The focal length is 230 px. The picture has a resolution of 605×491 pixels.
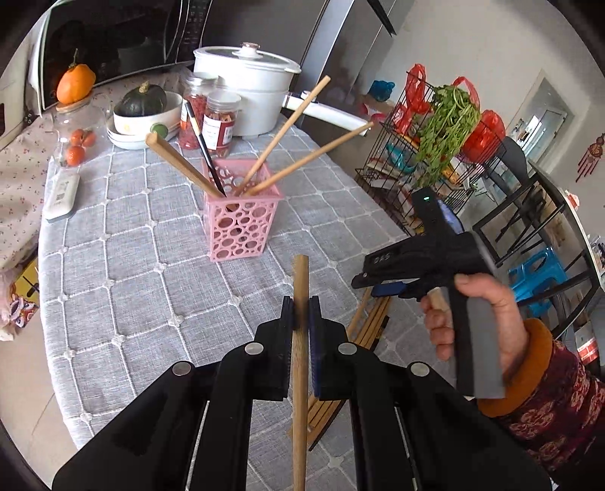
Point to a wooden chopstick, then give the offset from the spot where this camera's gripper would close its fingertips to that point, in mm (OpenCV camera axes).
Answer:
(301, 279), offset (0, -16, 4)

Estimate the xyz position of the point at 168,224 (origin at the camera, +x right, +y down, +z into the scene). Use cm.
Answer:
(-17.9, -2.9, 27.6)

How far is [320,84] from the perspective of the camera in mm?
206

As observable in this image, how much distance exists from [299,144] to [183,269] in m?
0.401

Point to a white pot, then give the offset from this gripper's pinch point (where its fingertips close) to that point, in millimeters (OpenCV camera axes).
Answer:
(246, 87), offset (-103, -330, 218)

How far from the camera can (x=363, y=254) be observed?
0.357 metres

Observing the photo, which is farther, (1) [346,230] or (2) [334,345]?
(1) [346,230]

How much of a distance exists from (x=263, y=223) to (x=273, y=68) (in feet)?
1.031

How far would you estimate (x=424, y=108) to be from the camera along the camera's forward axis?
1.563 feet

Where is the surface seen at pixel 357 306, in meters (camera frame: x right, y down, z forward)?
(0.073, 0.078, 0.294)

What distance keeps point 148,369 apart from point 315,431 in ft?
0.576

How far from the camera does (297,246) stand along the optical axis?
12.87 inches

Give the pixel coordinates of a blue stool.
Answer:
[540,275]

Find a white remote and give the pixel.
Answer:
(62,196)

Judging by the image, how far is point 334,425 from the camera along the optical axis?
0.187m

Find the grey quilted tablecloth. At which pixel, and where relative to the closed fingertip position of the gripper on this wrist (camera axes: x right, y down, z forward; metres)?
(125,272), offset (-0.208, -0.004, 0.085)

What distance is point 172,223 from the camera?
279 millimetres

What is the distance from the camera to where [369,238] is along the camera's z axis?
384mm

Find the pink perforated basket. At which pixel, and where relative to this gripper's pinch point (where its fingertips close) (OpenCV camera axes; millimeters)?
(242, 226), offset (-63, -56, 110)

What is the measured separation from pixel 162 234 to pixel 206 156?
0.120 meters

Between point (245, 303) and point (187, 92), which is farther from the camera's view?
point (187, 92)

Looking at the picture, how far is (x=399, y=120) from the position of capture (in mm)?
548

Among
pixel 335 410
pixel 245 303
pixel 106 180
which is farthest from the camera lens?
pixel 106 180
